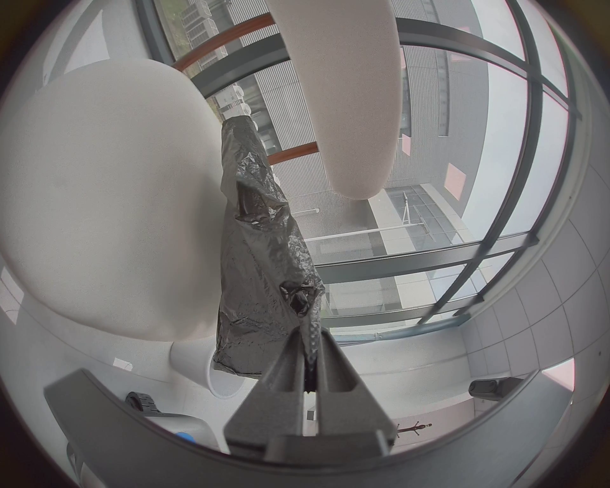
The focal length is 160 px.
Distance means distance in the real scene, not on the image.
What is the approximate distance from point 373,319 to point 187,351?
2441mm

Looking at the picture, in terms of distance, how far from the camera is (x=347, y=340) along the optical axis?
8.831 ft

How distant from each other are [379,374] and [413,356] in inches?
31.55

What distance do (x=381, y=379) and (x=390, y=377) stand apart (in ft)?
0.622

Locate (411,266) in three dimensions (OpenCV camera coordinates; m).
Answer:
(0.809, 0.175, 1.102)

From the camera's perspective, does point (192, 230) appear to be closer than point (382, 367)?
Yes

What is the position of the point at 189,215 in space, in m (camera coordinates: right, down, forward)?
(-0.141, -0.034, 0.177)

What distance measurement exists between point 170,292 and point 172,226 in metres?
0.073

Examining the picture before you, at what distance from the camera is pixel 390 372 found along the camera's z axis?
2557 millimetres

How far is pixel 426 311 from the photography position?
2055 mm

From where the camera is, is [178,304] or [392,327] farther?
[392,327]

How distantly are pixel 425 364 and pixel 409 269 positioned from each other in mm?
3157

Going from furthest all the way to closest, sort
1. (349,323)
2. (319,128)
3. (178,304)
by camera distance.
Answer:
(349,323)
(319,128)
(178,304)

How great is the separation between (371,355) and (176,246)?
3.790 meters

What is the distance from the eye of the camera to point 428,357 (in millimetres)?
2474

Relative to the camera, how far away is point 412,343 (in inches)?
107.78

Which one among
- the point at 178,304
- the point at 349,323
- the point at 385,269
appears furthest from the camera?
the point at 349,323

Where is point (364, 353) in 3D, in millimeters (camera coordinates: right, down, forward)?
(1223, 2232, 2849)

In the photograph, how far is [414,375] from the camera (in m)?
2.383

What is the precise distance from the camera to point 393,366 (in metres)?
2.603

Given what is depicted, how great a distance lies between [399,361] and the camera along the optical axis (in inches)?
103.54

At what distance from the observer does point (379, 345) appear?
2.873 m

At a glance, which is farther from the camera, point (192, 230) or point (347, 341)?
point (347, 341)
